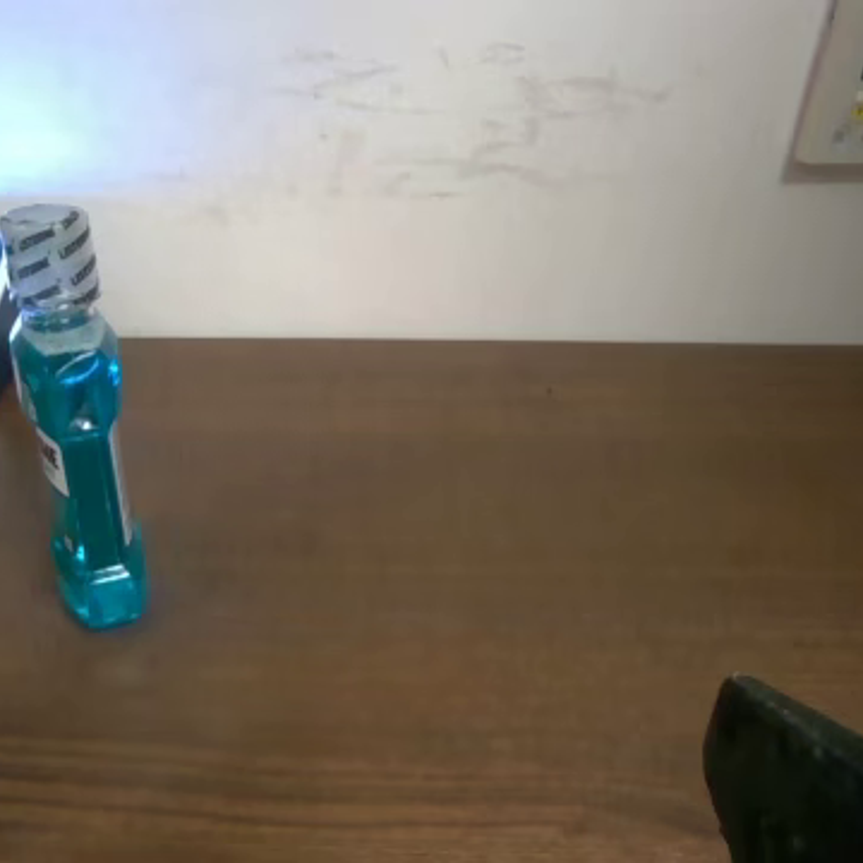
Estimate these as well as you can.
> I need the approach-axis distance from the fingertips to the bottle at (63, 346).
19.3 centimetres along the approach axis.
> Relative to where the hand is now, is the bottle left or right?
That's left.
